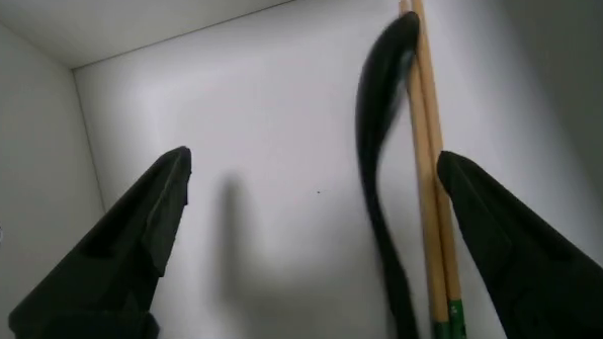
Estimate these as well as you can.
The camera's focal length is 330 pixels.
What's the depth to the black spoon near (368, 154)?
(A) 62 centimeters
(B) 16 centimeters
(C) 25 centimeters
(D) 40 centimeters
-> B
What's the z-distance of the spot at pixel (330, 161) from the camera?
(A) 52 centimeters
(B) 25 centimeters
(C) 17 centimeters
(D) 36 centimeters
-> C
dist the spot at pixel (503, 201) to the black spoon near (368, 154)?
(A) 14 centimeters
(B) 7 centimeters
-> B
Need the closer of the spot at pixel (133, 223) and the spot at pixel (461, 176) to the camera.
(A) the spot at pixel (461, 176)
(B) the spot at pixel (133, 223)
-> B
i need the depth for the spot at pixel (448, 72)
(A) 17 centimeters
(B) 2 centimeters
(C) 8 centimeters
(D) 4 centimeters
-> A
